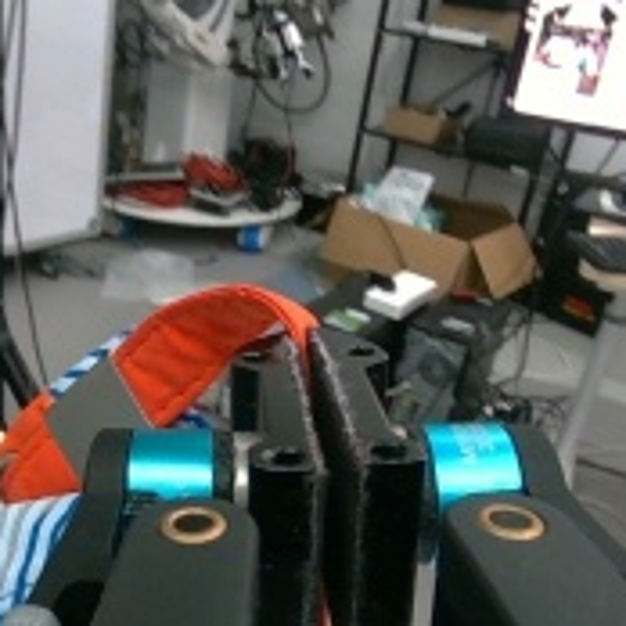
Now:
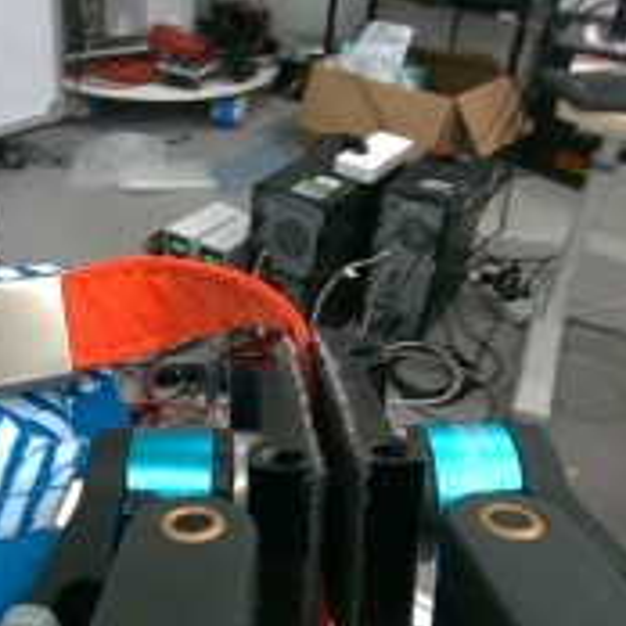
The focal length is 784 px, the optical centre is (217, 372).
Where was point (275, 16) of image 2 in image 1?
[300, 153]
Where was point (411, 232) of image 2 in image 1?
[433, 367]
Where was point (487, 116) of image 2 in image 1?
[501, 261]
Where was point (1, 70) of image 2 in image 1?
[48, 186]
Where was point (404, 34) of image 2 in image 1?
[425, 181]
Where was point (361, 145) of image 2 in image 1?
[388, 283]
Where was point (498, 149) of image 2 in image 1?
[510, 291]
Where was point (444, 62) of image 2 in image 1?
[459, 209]
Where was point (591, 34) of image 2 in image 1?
[606, 200]
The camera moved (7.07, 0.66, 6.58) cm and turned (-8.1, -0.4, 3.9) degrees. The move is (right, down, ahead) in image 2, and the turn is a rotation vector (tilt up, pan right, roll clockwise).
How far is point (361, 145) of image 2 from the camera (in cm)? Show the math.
Same point in image 1: (388, 283)
Lens distortion: small
With the camera's turn undone = (388, 283) rotated by (8.1, 0.4, -3.9) degrees = (388, 156)
Shift in x = 388 - 361 = 27 px
Pixels from centre = 388 - 217 = 171 px
Depth = (focal length * move right - pixels from centre * move ahead) / shift = (784 * 7.07 - 171 * 6.58) / 27 = (5542.88 - 1125.18) / 27 = 4417.7 / 27 = 163.6 cm
